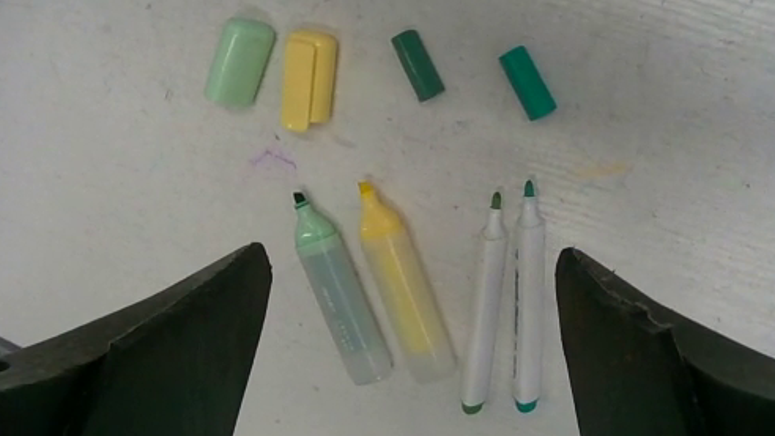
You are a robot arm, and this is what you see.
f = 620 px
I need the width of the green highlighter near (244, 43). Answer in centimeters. 2.2 cm or so.
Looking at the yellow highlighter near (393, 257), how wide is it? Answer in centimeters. Probably around 2.3 cm.
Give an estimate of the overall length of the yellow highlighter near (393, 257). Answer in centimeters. I'd say 10.5 cm.
